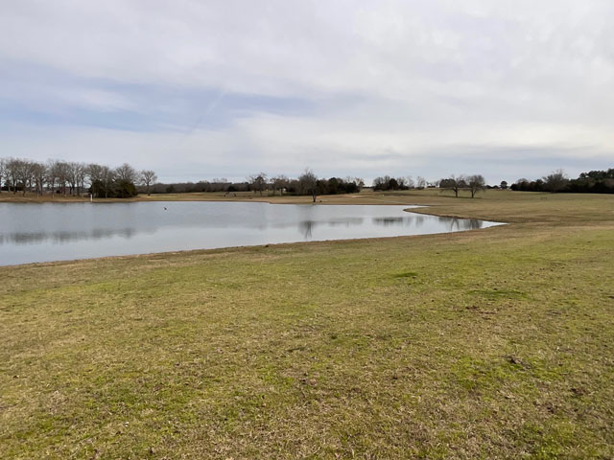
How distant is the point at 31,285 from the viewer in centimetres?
959

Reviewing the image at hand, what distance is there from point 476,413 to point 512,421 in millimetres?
306

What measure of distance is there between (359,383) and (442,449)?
1.14 metres

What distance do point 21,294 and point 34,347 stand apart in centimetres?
445

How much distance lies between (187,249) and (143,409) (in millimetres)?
15155

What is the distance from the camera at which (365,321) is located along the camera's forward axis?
5.84 meters

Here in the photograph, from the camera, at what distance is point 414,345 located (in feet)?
15.9

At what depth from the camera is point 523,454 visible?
285 cm

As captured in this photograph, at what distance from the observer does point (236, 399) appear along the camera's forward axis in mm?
3643

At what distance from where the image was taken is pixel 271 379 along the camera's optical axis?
4.01m

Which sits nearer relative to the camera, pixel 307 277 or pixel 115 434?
pixel 115 434

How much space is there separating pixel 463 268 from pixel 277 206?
5844cm

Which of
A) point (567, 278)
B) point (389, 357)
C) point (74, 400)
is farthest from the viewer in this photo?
point (567, 278)

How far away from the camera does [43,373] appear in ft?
14.1

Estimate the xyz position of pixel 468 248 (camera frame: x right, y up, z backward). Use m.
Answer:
(6.67, -0.77, -14.44)

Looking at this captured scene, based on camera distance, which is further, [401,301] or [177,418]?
[401,301]

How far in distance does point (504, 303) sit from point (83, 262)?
14.4 metres

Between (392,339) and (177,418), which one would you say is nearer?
(177,418)

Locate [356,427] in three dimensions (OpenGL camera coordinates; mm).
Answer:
(449, -1799, -3176)

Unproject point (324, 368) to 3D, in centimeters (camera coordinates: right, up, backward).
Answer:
(22, -168, -425)

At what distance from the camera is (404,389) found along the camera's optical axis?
377 centimetres

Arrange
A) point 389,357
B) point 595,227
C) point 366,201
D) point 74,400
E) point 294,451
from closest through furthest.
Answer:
point 294,451, point 74,400, point 389,357, point 595,227, point 366,201

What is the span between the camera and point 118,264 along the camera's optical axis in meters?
13.1
